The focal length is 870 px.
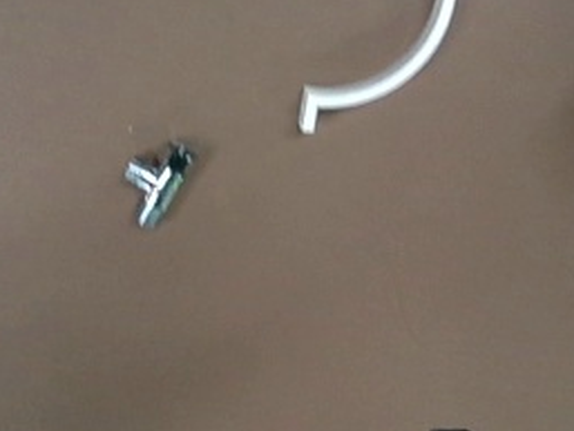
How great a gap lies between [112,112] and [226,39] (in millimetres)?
90

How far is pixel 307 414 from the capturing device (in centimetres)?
63.4

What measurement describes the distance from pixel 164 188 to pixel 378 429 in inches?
9.23

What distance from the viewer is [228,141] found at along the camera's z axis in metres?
0.577

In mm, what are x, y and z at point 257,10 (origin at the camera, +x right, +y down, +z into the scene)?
(-19, -134, 553)

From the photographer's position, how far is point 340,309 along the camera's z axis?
2.011 feet

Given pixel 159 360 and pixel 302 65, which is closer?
pixel 302 65

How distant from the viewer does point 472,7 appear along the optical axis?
21.98 inches

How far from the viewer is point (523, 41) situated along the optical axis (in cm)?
56.6

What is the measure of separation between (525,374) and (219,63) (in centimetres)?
30.5

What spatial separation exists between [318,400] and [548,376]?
162 mm

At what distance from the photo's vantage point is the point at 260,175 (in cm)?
58.4

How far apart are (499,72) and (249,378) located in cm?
27.2

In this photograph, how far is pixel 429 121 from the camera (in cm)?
57.9

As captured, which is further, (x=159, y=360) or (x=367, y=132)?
(x=159, y=360)

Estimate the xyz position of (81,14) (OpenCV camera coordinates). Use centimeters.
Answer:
(-13.4, -13.2, 54.9)

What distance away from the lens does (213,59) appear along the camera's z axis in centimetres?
56.1

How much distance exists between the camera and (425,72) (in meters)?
0.569

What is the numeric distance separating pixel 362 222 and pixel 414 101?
8.9cm

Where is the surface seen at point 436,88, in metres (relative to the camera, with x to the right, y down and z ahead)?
(0.098, -0.085, 0.572)
